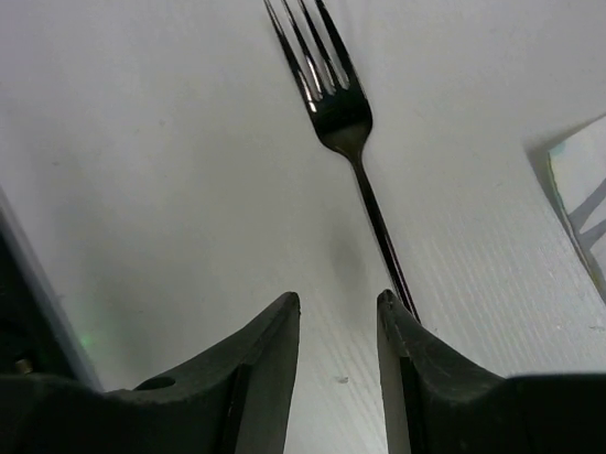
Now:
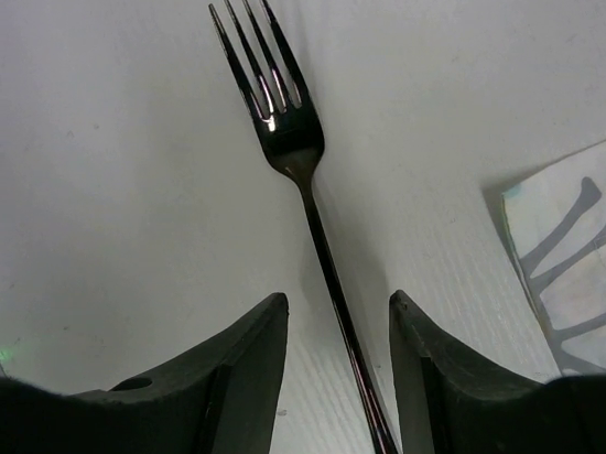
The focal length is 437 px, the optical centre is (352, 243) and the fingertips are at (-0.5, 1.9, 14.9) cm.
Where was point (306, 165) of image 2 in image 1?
[356, 141]
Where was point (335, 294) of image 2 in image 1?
[389, 260]
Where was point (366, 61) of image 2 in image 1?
[408, 39]
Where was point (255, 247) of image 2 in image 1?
[311, 222]
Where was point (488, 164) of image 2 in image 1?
[532, 127]
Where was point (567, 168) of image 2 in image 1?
out of view
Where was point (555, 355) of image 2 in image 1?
out of view
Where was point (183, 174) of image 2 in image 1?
[241, 160]
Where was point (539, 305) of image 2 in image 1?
[590, 259]
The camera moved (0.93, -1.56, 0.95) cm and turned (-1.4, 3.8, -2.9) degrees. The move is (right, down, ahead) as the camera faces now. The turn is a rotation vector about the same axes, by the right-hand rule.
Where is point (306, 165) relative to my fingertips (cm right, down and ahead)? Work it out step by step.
Match in image 1: (356, 141)
Lens distortion: small
Corrected for the turn = (356, 141) rotated by (1.4, -3.8, 2.9) degrees = (332, 129)
Disparity in y = 129 - 165 = -36 px
Pixels from centre = 129 - 243 = -114 px
Depth = (focal length × move down - pixels from centre × move ahead) / disparity = (437 × (-1.56) - (-114) × 0.95) / (-36) = (-681.72 - (-108.3)) / (-36) = -573.42 / (-36) = 15.9 cm
Right of the camera = (x - centre x) × depth / focal length = (306 - 352) × 15.9 / 437 = -1.7 cm
Down from the camera = (y - centre y) × depth / focal length = (165 - 243) × 15.9 / 437 = -2.8 cm
From the fingertips = (right, down, depth) - fingertips = (-1.7, -2.8, 15.9) - (-0.5, 1.9, 14.9) = (-1.2, -4.7, 1.0) cm
If I closed now, would that point be between the fingertips? no
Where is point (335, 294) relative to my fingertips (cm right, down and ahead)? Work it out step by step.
Match in image 1: (389, 260)
Lens distortion: small
Corrected for the turn = (389, 260) rotated by (1.4, -3.8, 2.9) degrees = (359, 250)
Disparity in y = 250 - 294 = -44 px
Pixels from centre = 250 - 243 = 7 px
Depth = (focal length × move down - pixels from centre × move ahead) / disparity = (437 × (-1.56) - 7 × 0.95) / (-44) = (-681.72 - 6.65) / (-44) = -688.37 / (-44) = 15.6 cm
Right of the camera = (x - centre x) × depth / focal length = (335 - 352) × 15.6 / 437 = -0.6 cm
Down from the camera = (y - centre y) × depth / focal length = (294 - 243) × 15.6 / 437 = 1.8 cm
From the fingertips = (right, down, depth) - fingertips = (-0.6, 1.8, 15.6) - (-0.5, 1.9, 14.9) = (-0.1, -0.1, 0.7) cm
If I closed now, would that point be between the fingertips? maybe
